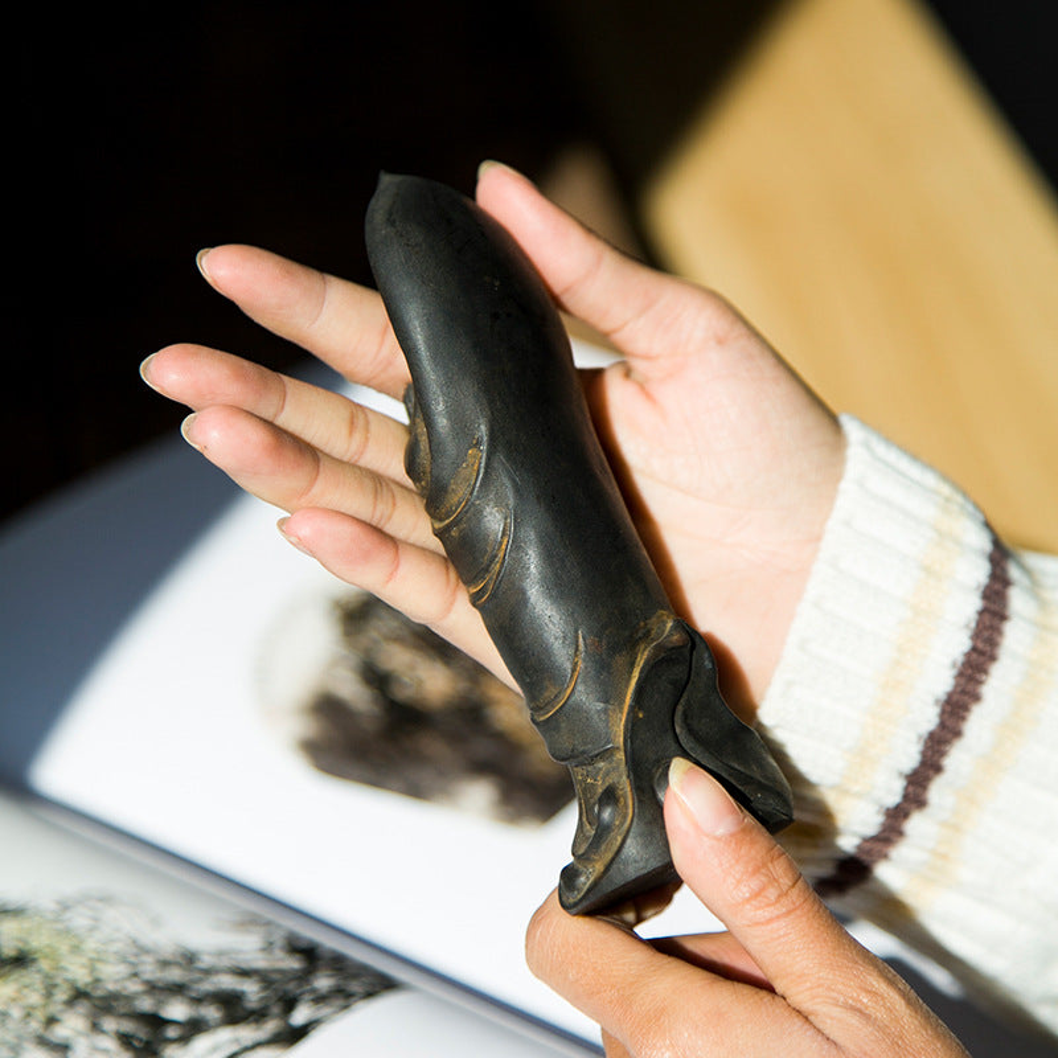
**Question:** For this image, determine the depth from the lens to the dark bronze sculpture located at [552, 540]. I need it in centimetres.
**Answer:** 36.1

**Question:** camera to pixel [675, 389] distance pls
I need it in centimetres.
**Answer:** 42.8

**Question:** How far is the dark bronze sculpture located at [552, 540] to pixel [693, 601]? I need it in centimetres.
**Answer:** 7.6

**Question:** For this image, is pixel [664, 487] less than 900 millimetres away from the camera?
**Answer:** Yes.

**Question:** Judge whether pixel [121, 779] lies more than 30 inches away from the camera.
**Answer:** No.

